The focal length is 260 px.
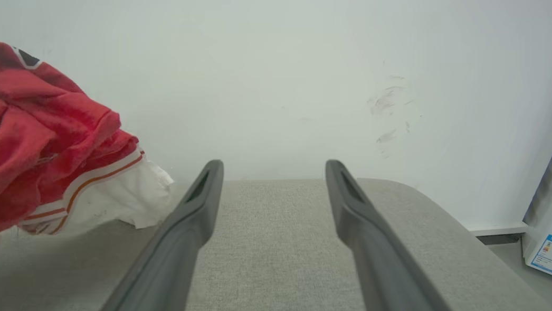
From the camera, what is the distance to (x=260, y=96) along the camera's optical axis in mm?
578

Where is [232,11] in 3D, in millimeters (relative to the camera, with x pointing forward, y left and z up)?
(509, 87, 289)

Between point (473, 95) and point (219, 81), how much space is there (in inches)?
23.91

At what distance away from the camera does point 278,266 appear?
28.1 centimetres

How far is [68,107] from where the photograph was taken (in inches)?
7.27

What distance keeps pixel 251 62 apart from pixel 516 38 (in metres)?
0.616

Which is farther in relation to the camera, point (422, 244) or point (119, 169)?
point (422, 244)

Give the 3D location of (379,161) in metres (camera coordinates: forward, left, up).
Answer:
(0.663, -0.265, -0.016)

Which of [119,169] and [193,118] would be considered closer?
[119,169]

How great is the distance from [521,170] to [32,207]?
1.029 meters

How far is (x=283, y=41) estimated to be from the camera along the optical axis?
538 mm

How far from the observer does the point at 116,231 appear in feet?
1.032

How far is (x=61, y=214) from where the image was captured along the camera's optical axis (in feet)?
0.709

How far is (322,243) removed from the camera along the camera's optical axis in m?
0.318

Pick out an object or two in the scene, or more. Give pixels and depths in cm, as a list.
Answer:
- garment (2,140): 15.2 cm
- white wall (304,45): 54.5 cm

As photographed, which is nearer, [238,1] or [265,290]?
[265,290]

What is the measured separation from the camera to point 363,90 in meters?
0.590

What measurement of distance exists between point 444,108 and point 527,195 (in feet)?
1.435
